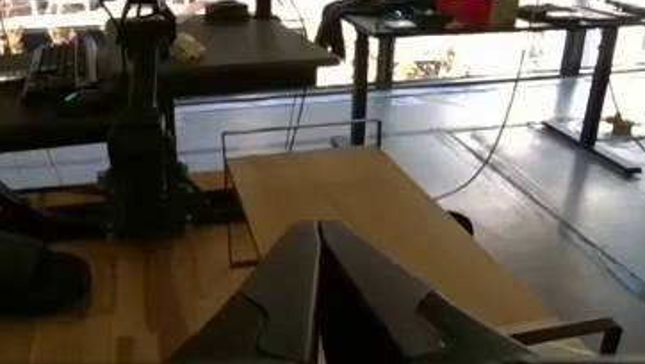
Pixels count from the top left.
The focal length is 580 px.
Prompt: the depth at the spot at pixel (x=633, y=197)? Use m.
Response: Estimated at 2.915 metres.

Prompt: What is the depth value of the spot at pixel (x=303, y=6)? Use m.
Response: Roughly 3.622 metres.

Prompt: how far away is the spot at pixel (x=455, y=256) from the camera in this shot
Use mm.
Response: Roughly 515 millimetres from the viewpoint.

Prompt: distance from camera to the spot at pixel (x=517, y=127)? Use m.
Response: About 3.696 metres.

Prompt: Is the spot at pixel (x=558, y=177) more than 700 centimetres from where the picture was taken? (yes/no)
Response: No

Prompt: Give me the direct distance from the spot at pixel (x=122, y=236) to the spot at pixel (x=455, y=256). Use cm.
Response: Straight line: 48.4 centimetres.

